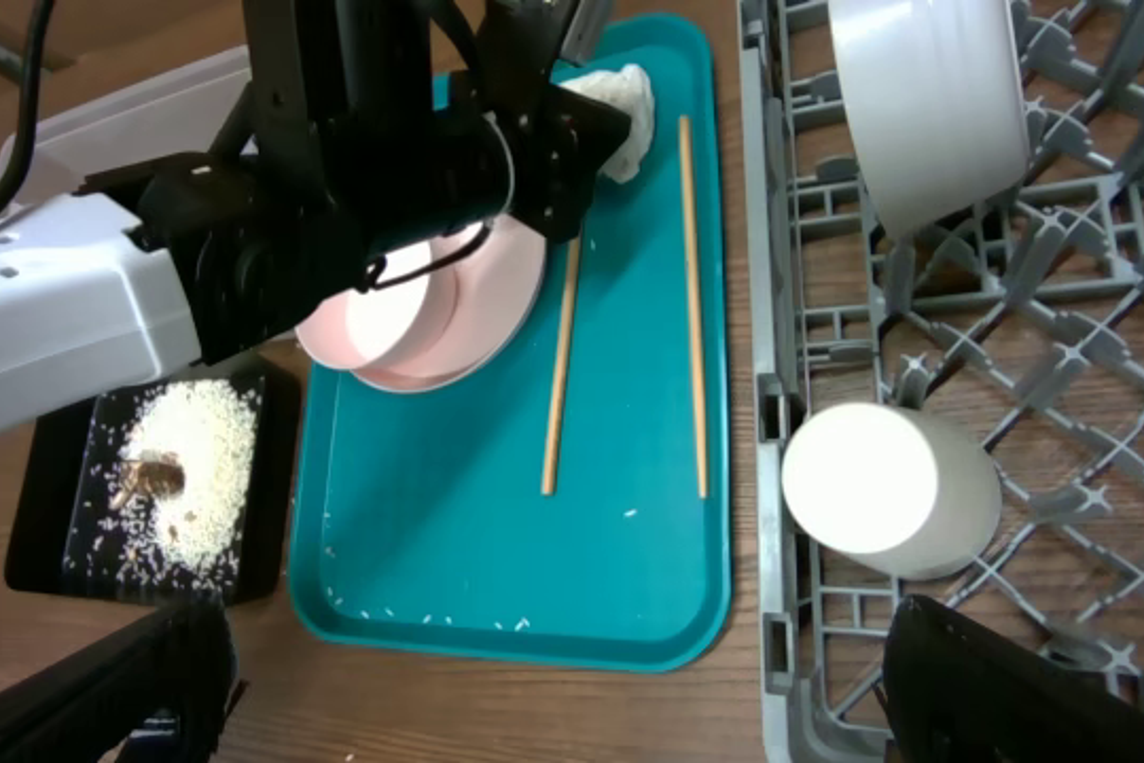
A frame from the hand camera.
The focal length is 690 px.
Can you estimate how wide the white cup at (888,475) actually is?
roughly 5.9 centimeters

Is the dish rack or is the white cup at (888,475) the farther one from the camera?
Looks like the dish rack.

